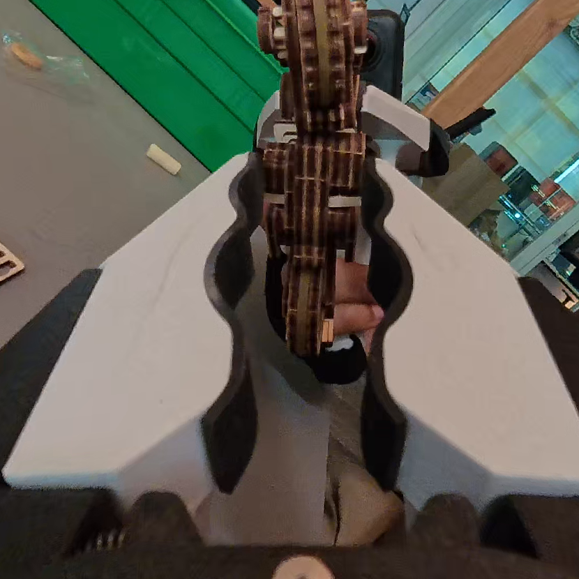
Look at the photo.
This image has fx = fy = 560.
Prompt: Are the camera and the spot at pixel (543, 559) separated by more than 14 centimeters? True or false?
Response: False

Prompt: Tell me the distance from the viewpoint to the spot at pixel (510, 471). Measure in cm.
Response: 6.7 centimeters

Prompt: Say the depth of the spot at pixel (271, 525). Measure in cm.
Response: 24.5 centimeters

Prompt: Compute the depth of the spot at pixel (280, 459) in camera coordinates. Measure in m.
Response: 0.277 meters

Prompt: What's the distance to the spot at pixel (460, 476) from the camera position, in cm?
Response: 6.8 centimeters

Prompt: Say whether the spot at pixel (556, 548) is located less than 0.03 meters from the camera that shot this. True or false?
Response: False

